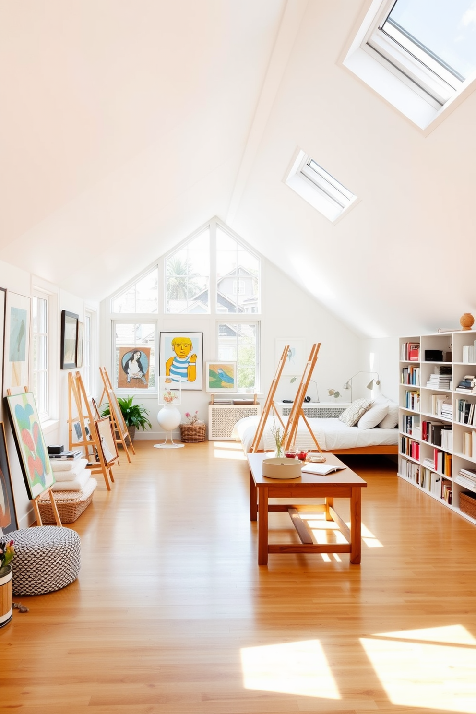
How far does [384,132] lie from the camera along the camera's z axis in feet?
12.1

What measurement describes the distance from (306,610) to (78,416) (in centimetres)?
437

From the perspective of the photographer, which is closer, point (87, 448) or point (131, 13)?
point (131, 13)

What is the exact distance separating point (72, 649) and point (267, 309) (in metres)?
7.03

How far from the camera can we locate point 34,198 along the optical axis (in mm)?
3439

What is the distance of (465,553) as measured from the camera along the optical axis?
12.8 feet

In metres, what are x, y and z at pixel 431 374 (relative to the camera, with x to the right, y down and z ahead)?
(2.05, 0.19, 5.71)

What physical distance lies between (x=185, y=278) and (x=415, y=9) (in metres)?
6.36

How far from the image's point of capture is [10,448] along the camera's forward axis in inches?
159

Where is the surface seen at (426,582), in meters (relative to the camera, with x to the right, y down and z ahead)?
(1.19, 1.43, 3.40)

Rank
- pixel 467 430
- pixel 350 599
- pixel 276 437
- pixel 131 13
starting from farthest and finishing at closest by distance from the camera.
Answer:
pixel 467 430
pixel 276 437
pixel 350 599
pixel 131 13

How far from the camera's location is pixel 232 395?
29.7ft

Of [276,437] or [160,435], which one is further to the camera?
[160,435]

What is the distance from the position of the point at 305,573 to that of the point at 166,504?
1.89m

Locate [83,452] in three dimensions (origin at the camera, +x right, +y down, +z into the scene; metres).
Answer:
(-2.02, 1.25, 7.03)

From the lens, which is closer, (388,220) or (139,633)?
(139,633)

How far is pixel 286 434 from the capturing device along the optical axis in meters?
5.73

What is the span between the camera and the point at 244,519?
465 centimetres

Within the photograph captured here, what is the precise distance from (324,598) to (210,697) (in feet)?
3.75

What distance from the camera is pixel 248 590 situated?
3277 millimetres

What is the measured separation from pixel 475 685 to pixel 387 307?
15.4ft

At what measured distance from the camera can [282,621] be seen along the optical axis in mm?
2895

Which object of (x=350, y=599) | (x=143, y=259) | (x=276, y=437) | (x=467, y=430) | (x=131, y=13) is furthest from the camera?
(x=143, y=259)
